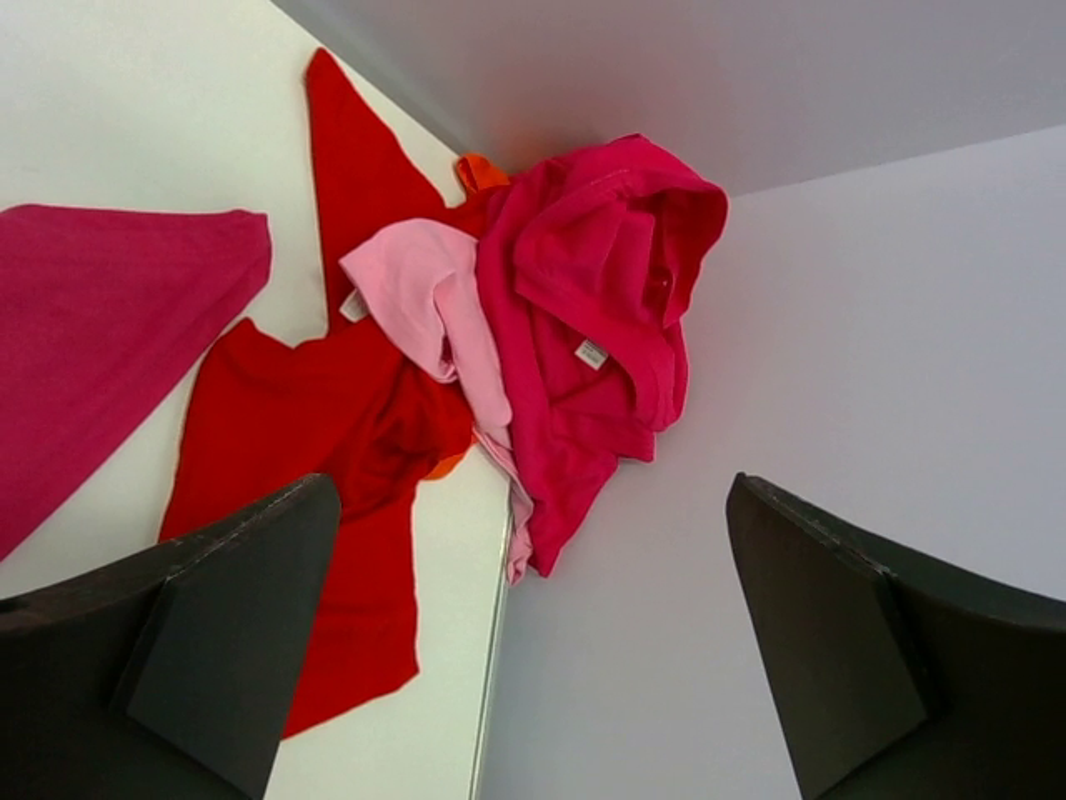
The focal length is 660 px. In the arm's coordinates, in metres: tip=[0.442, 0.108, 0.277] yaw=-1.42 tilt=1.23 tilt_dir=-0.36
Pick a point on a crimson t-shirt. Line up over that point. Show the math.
Crimson t-shirt: at (592, 284)
Spot straight below the gripper: (71, 479)
Gap right in the picture: about 0.289 m
Gap up in the picture: about 0.141 m
Picture right, in the arm's axes = (cos(yaw), sin(yaw)) = (cos(-1.42), sin(-1.42)) = (0.150, -0.989)
Picture up, in the arm's axes = (-sin(yaw), cos(yaw)) = (0.989, 0.150)
Move = gap right * picture right + gap up * picture up = 0.289 * (0.150, -0.989) + 0.141 * (0.989, 0.150) = (0.183, -0.265) m
Target = tip + move = (0.442, 0.108) + (0.183, -0.265) = (0.625, -0.157) m
Length of the move = sqrt(0.183^2 + (-0.265)^2) = 0.322 m
Lined up before moving (within 0.02 m)? 0.322 >= 0.02, so no
